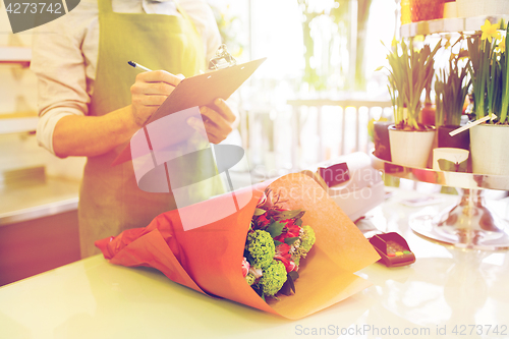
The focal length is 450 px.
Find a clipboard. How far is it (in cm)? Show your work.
Pixel: (200, 93)
Edges: (112, 164), (265, 58)
Size in the image = √((265 - 112)² + (164 - 58)²) = 186 px
Real size ≈ 33.4 cm
Distance = focal length · real size / size in the image = 450 · 33.4 / 186 = 80.8 cm
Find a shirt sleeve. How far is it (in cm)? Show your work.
Pixel: (59, 73)
Edges: (53, 153), (64, 15)
Size in the image = √((64 - 53)² + (153 - 15)²) = 138 px
Real size ≈ 31.8 cm
Distance = focal length · real size / size in the image = 450 · 31.8 / 138 = 103.7 cm
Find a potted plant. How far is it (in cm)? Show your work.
Pixel: (408, 102)
Edges: (409, 41), (409, 166)
Size in the image = 166 - 41 = 125 px
Real size ≈ 28.5 cm
Distance = focal length · real size / size in the image = 450 · 28.5 / 125 = 102.6 cm
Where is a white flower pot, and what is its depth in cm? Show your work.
Pixel: (410, 147)
Edges: (390, 143), (431, 149)
Size in the image = √((431 - 390)² + (149 - 143)²) = 41 px
Real size ≈ 9.2 cm
Distance = focal length · real size / size in the image = 450 · 9.2 / 41 = 101.0 cm
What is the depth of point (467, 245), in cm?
98.5
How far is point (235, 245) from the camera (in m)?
0.686
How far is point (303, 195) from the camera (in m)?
0.828
